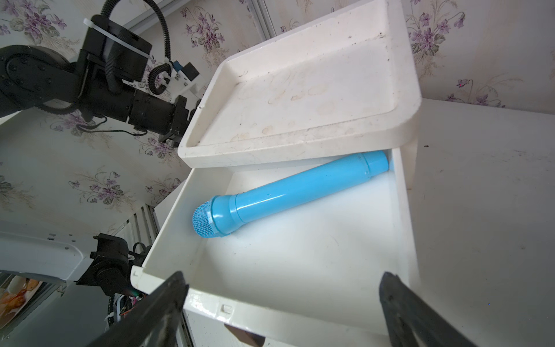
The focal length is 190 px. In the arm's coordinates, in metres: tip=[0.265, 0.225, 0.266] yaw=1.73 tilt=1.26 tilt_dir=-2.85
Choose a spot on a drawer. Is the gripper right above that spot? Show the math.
Drawer: at (300, 264)
Spot straight below the gripper: (352, 342)
Gap right in the image ≈ -0.017 m
Gap up in the image ≈ 0.043 m
Image right, in the arm's axes = (cos(yaw), sin(yaw)) = (cos(1.73), sin(1.73)) = (-0.159, 0.987)
Image up, in the arm's axes = (-sin(yaw), cos(yaw)) = (-0.987, -0.159)
Move = gap right · image right + gap up · image up = -0.017 · (-0.159, 0.987) + 0.043 · (-0.987, -0.159) = (-0.040, -0.024) m
Goal = tip + move = (0.265, 0.225) + (-0.040, -0.024) = (0.225, 0.201) m
Distance to move = √((-0.040)² + (-0.024)²) = 0.047 m
Lined up (within 0.02 m)? 0.047 ≥ 0.02, so no
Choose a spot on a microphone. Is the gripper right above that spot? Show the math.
Microphone: at (288, 192)
Spot straight below the gripper: (352, 342)
Gap right in the image ≈ -0.018 m
Gap up in the image ≈ 0.107 m
Image right, in the arm's axes = (cos(yaw), sin(yaw)) = (cos(1.73), sin(1.73)) = (-0.159, 0.987)
Image up, in the arm's axes = (-sin(yaw), cos(yaw)) = (-0.987, -0.159)
Move = gap right · image right + gap up · image up = -0.018 · (-0.159, 0.987) + 0.107 · (-0.987, -0.159) = (-0.103, -0.035) m
Goal = tip + move = (0.265, 0.225) + (-0.103, -0.035) = (0.162, 0.190) m
Distance to move = √((-0.103)² + (-0.035)²) = 0.109 m
Lined up (within 0.02 m)? 0.109 ≥ 0.02, so no
